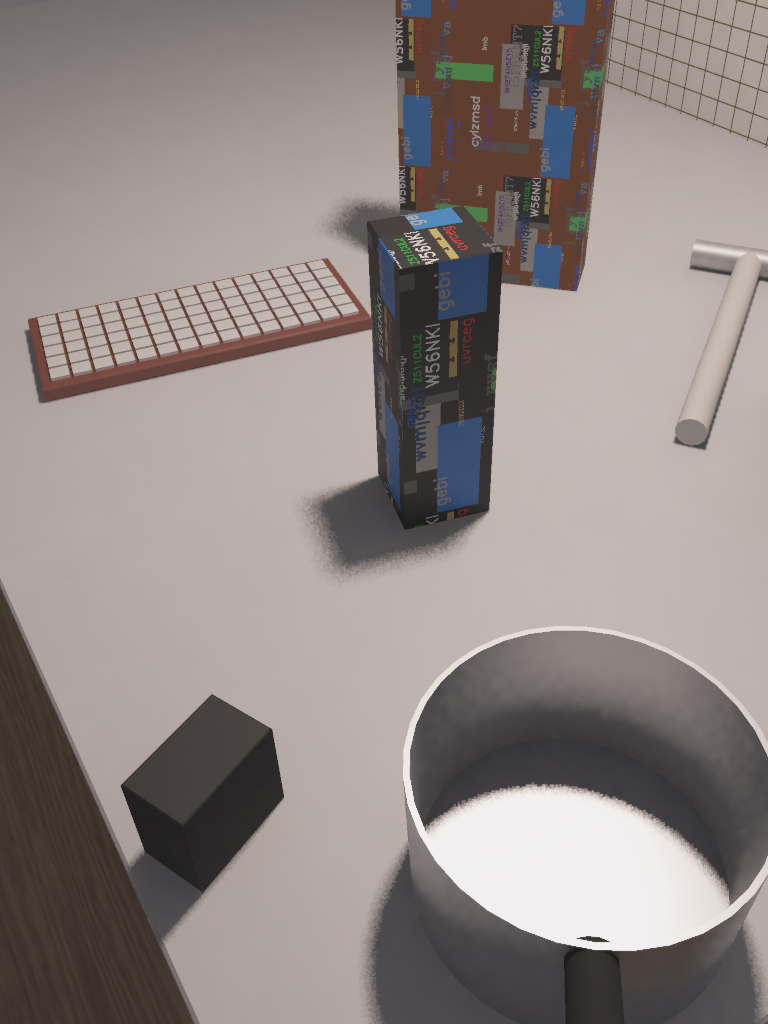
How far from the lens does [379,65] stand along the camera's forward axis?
59.07 inches

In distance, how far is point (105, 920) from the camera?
4.792 feet

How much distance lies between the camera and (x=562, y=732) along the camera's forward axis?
1.846ft

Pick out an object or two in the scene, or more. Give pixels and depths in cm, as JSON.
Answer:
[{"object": "hammer", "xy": [720, 332], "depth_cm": 85.0}, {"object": "pot", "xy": [584, 825], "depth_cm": 52.5}]

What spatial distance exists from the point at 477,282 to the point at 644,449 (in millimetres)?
249

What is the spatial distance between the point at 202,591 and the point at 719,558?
35.7 cm

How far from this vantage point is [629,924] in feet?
1.588

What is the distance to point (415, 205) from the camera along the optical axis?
95.2 cm

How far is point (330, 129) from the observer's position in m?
1.307

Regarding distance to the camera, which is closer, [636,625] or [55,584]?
[636,625]

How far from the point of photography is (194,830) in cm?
47.6

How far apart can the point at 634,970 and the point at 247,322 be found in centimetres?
66.3

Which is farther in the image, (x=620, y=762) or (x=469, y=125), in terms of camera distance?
(x=469, y=125)

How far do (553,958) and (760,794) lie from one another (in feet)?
0.430

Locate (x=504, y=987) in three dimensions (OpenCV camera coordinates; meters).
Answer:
(0.054, 0.212, 0.437)

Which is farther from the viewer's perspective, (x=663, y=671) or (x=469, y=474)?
(x=469, y=474)

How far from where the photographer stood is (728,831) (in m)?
0.498

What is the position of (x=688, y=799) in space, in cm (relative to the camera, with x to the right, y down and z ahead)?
(16.6, 15.7, 53.4)
